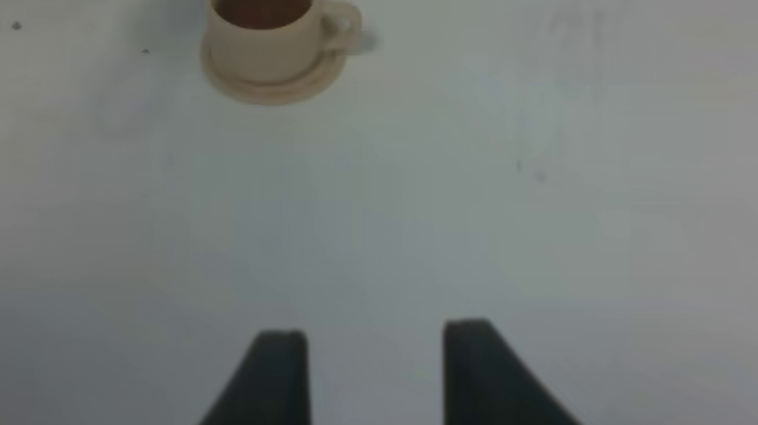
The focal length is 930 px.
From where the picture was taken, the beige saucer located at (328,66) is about 47cm away.
